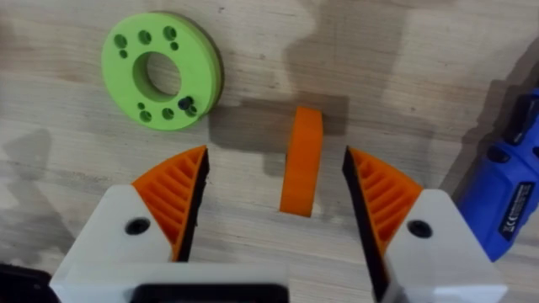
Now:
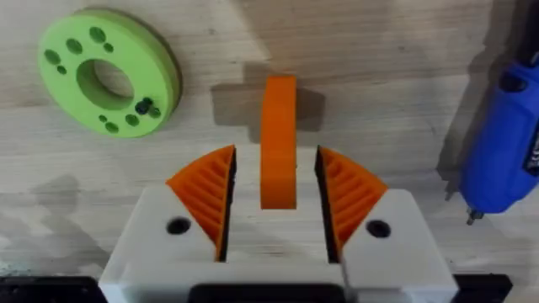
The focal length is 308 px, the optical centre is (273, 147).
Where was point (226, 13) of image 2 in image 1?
[279, 45]
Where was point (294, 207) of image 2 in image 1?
[309, 216]
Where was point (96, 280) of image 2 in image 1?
[50, 276]
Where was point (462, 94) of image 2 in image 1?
[454, 160]
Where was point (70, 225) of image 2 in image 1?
[53, 208]
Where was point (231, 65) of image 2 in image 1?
[269, 88]
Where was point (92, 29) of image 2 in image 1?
[166, 27]
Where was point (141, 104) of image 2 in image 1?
[184, 101]
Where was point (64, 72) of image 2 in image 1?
[124, 57]
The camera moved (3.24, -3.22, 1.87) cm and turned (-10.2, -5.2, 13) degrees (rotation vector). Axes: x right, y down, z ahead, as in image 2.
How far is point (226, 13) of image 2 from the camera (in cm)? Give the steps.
Same point in image 1: (279, 45)
Lens distortion: small
Corrected for the turn = (279, 45) rotated by (10.2, 5.2, -13) degrees = (277, -22)
Shift in x = 277 - 226 = 51 px
Pixels from centre = 277 - 273 = 4 px
Depth = (focal length * move right - pixels from centre * move ahead) / shift = (308 * 3.24 - 4 * 1.87) / 51 = (997.92 - 7.48) / 51 = 990.44 / 51 = 19.4 cm
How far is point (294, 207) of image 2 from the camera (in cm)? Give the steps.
Same point in image 1: (309, 216)
Lens distortion: small
Corrected for the turn = (309, 216) rotated by (10.2, 5.2, -13) degrees = (345, 148)
Shift in y = 148 - 207 = -59 px
Pixels from centre = 148 - 147 = 1 px
Depth = (focal length * move down - pixels from centre * move ahead) / shift = (308 * (-3.22) - 1 * 1.87) / (-59) = (-991.76 - 1.87) / (-59) = -993.63 / (-59) = 16.8 cm
